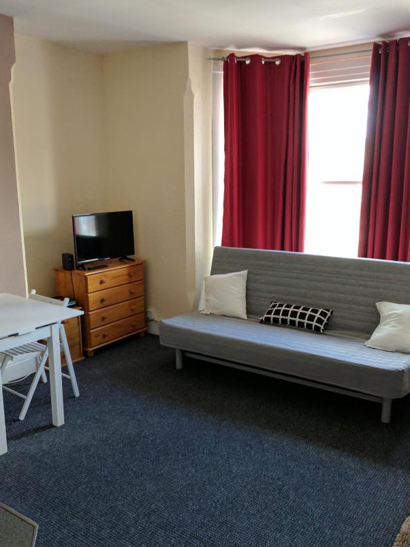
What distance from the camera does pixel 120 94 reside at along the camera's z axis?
456 centimetres

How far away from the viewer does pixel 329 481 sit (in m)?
2.42

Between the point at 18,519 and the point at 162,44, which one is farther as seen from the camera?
the point at 162,44

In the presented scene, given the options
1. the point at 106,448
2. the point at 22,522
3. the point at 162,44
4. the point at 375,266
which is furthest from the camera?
the point at 162,44

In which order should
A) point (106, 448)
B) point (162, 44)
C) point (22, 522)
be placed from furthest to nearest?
1. point (162, 44)
2. point (106, 448)
3. point (22, 522)

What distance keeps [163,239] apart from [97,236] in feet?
1.97

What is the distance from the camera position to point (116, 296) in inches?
171

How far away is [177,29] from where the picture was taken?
369cm

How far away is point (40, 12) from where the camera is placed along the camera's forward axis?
3315mm

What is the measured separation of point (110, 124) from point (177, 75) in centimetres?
86

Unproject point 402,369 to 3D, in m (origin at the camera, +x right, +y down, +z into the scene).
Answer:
(1.12, 0.55, 2.79)

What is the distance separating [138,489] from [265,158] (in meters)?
2.90

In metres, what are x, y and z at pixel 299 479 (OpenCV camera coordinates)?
(0.47, 1.03, 2.44)

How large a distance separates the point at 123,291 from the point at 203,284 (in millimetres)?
727

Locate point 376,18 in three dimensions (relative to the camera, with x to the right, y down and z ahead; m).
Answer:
(1.13, -1.68, 3.27)

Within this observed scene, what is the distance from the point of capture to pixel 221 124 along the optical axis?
441cm

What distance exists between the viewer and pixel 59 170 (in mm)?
4359

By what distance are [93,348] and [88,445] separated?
56.5 inches

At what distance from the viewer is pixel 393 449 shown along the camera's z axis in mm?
2679

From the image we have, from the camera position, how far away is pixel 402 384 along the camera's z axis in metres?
2.78

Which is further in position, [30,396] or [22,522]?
[30,396]

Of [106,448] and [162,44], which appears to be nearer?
[106,448]

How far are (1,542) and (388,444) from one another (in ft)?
7.22
